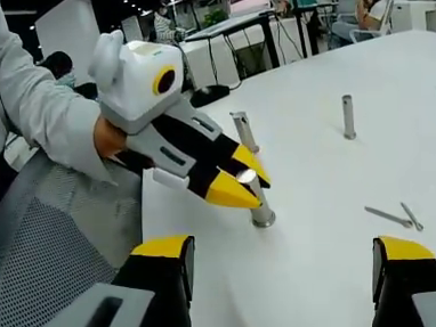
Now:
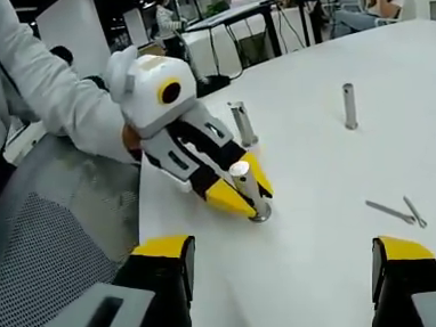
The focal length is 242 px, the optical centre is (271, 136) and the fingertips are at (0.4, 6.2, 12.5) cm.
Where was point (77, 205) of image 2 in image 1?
[76, 212]
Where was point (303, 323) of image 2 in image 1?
[304, 325]
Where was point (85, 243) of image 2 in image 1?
[84, 249]
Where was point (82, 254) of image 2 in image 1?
[82, 257]
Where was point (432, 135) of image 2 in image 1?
[427, 143]
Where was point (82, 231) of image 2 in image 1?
[81, 238]
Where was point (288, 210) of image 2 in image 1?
[287, 215]
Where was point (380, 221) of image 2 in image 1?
[378, 226]
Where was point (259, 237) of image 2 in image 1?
[258, 240]
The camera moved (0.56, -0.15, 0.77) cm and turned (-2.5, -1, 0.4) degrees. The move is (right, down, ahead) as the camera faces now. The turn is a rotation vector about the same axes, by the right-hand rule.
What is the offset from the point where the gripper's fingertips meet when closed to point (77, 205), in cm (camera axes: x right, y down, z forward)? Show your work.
Match in image 1: (76, 212)
Lens distortion: too large to triangulate
Depth ≈ 22.1 cm
Right of the camera ≈ -24.5 cm
Down from the camera ≈ 8.8 cm
From the fingertips = (right, down, depth) - fingertips = (-24.5, 8.8, 22.1) - (0.4, 6.2, 12.5) = (-24.9, 2.6, 9.6) cm
Between the fingers? no
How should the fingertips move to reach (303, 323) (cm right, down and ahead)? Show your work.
Match in image 1: (304, 325)
Lens distortion: too large to triangulate
Depth ≈ 13.7 cm
Right of the camera ≈ 2.3 cm
Down from the camera ≈ 13.7 cm
From the fingertips = (right, down, depth) - fingertips = (2.3, 13.7, 13.7) - (0.4, 6.2, 12.5) = (1.9, 7.5, 1.2) cm
Between the fingers? no
